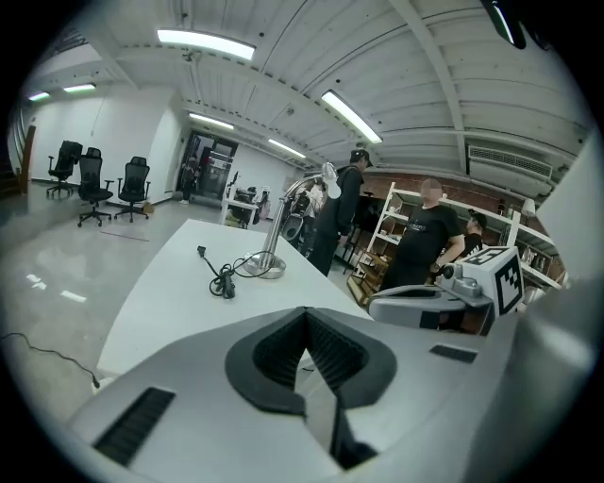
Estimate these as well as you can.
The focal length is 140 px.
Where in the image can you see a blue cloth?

Blue cloth not visible

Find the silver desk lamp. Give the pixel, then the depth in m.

[272, 236], 0.44 meters

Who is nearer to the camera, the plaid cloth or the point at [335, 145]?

No plaid cloth visible

